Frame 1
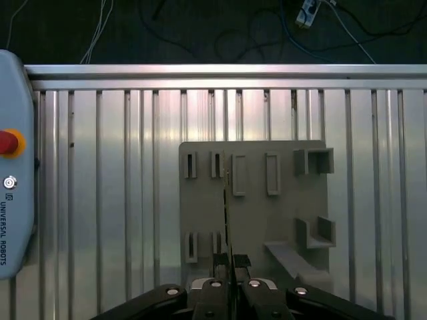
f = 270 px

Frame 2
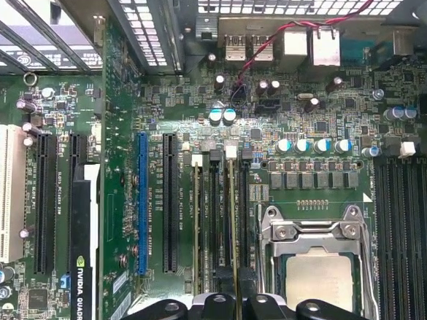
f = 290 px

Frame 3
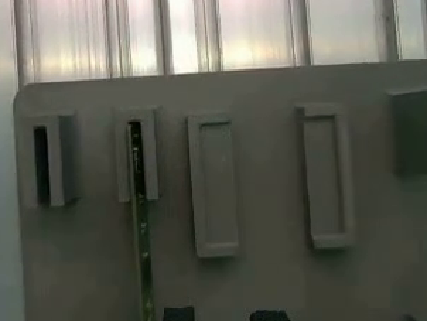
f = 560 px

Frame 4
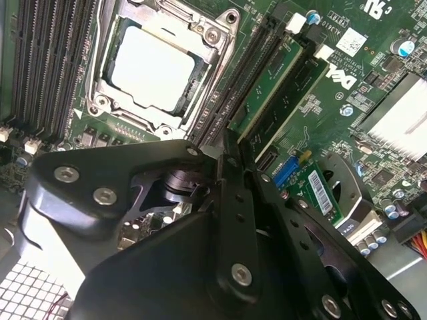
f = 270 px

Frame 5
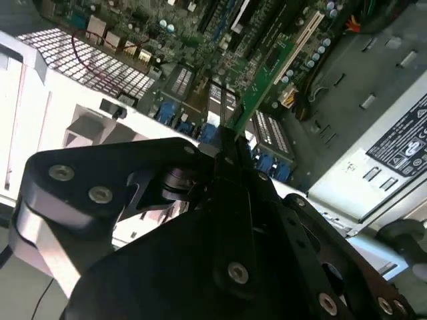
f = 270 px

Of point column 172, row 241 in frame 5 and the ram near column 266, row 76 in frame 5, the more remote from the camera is the ram near column 266, row 76 in frame 5.
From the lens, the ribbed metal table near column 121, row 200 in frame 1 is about 368 millimeters away.
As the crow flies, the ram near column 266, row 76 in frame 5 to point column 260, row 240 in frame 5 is 106 millimeters.
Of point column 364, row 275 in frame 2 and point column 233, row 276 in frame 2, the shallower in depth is point column 233, row 276 in frame 2.
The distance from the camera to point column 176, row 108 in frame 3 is 234 millimeters.
